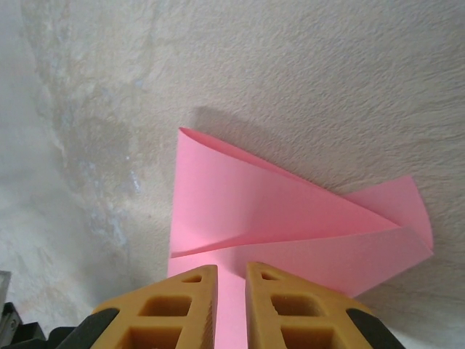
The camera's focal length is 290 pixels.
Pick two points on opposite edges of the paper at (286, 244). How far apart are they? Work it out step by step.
Physical span ≈ 9.1 cm
Opposite edges: (171, 236), (428, 256)
Span in the image = sqrt((428 - 171)^2 + (256 - 236)^2) = 258 px
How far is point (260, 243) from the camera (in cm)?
9.0
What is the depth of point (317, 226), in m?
0.078
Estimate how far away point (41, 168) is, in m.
0.206
